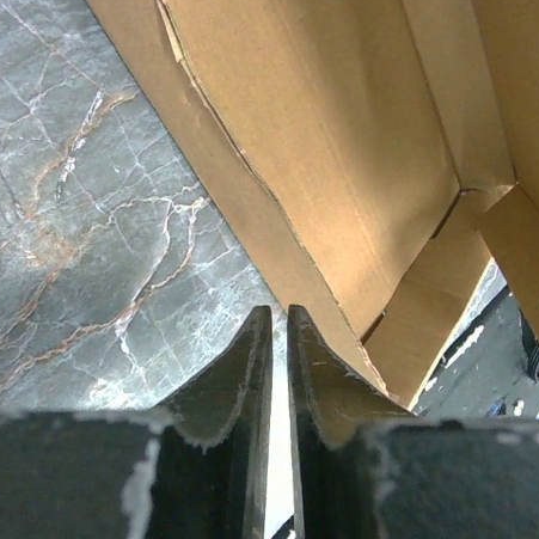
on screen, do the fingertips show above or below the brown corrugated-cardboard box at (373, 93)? below
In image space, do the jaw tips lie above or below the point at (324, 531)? above
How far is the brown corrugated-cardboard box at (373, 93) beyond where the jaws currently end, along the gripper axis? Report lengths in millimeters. 84 millimeters
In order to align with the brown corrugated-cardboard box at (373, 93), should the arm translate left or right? right
